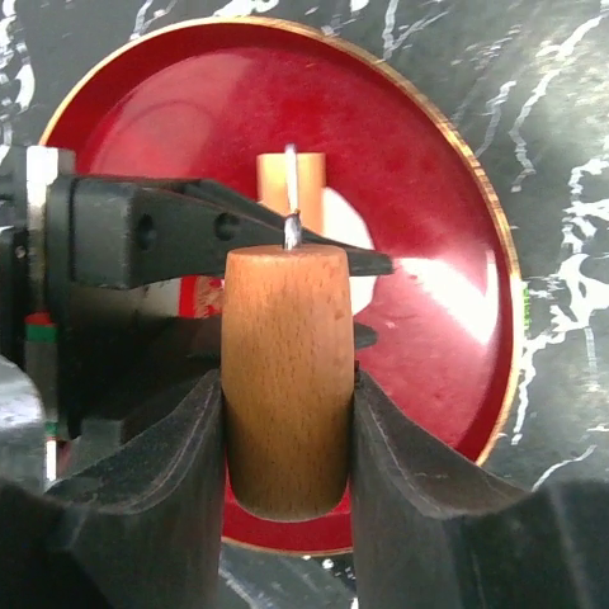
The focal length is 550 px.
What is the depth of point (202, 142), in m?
0.30
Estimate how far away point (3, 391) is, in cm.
7.7
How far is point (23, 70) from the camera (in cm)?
33.9
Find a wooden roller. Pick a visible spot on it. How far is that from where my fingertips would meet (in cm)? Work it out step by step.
Where the fingertips would meet: pixel (267, 375), depth: about 14.9 cm
Wooden roller: pixel (286, 320), depth: about 11.6 cm
Ahead = object depth - fingertip depth = 11.6 - 14.9 = -3.3 cm
Right of the fingertips: about 0.6 cm
Down from the fingertips: about -1.5 cm
Distance = sqrt(ahead^2 + right^2 + down^2) = sqrt((-3.3)^2 + 0.6^2 + (-1.5)^2) = 3.7 cm
